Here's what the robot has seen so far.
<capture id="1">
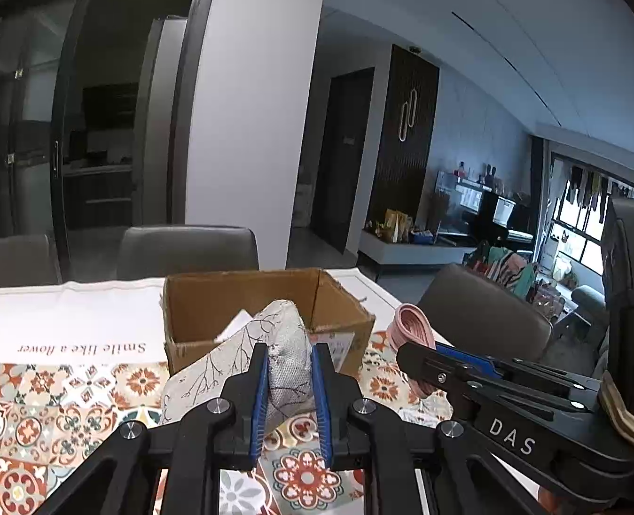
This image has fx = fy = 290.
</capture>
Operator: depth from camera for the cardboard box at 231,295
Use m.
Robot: roughly 0.388 meters
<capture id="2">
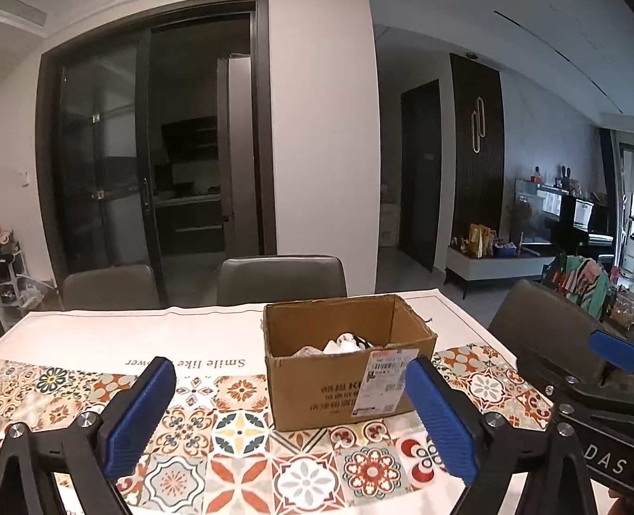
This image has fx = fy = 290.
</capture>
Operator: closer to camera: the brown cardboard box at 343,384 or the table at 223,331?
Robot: the brown cardboard box
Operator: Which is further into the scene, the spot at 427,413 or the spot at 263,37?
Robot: the spot at 263,37
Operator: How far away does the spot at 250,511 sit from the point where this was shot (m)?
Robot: roughly 0.241 meters
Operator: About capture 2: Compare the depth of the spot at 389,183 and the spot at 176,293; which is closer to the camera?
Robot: the spot at 176,293
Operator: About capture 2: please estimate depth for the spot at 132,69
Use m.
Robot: roughly 1.176 meters
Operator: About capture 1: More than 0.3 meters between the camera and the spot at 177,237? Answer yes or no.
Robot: yes
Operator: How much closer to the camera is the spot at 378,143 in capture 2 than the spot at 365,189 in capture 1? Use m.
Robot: 1.301 meters
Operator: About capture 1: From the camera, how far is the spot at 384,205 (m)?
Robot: roughly 2.801 meters
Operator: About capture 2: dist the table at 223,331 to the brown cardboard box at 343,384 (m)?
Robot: roughly 0.383 meters
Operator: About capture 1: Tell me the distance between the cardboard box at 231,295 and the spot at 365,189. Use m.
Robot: roughly 2.577 meters
